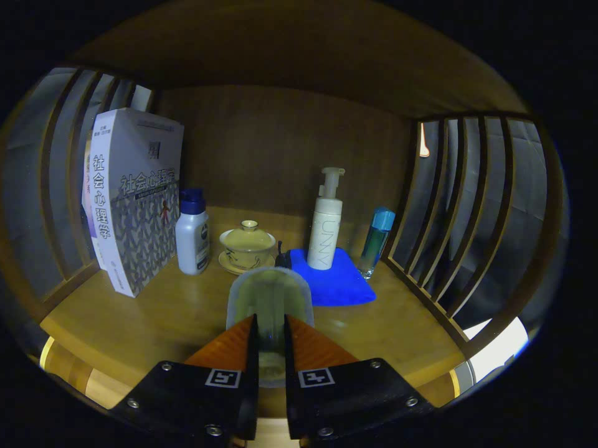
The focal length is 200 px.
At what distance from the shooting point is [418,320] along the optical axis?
0.230 m

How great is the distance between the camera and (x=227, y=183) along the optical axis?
0.341m

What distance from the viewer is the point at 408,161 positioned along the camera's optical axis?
365 millimetres

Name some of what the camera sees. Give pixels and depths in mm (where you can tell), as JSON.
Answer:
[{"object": "clear glass cup", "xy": [270, 298]}, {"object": "saucer", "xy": [228, 265], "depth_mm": 276}, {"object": "slatted side panel", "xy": [463, 230]}, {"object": "thick book", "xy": [139, 199], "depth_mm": 185}, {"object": "dark blue cap", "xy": [193, 201], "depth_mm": 232}, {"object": "white pump bottle", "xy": [326, 224], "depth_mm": 303}]

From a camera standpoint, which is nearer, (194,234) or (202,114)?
(194,234)

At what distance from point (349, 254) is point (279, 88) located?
0.404 meters

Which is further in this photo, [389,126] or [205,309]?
[389,126]

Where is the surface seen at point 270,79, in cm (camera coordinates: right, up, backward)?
(-3.5, 28.6, -26.3)

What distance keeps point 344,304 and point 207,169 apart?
33.6 cm

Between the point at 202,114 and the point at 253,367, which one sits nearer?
the point at 253,367

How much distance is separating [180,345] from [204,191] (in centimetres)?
29.2

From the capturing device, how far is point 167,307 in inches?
7.27

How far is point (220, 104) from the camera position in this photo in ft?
0.939

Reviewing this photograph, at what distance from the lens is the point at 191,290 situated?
22.7cm

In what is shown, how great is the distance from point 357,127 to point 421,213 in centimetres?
72.8

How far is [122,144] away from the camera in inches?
5.05

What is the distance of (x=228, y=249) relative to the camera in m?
0.266

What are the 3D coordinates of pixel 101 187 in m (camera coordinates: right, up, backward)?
(-0.187, 0.045, -0.123)
